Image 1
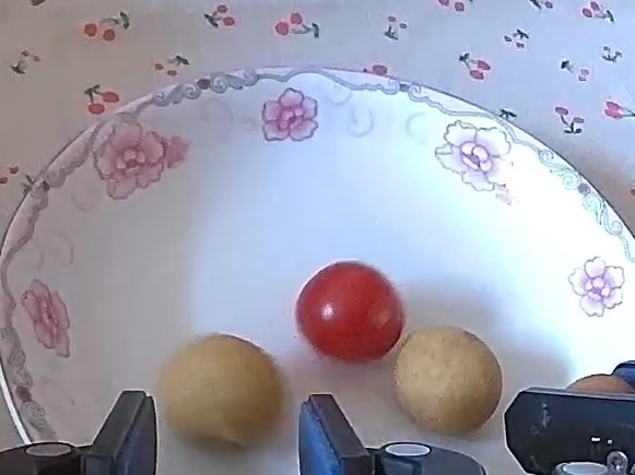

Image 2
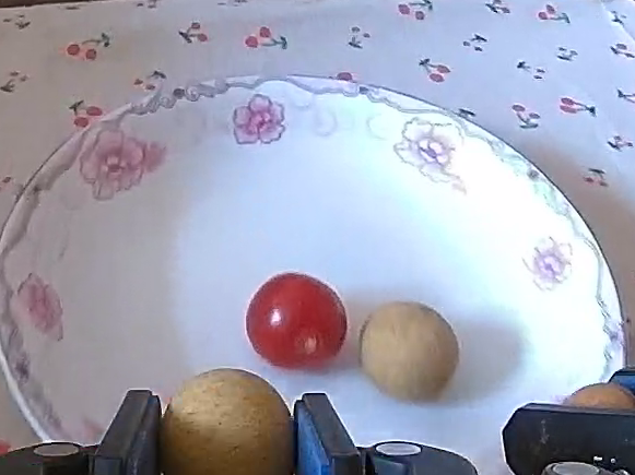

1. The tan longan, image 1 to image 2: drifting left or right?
Right.
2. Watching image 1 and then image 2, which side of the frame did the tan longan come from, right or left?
Left.
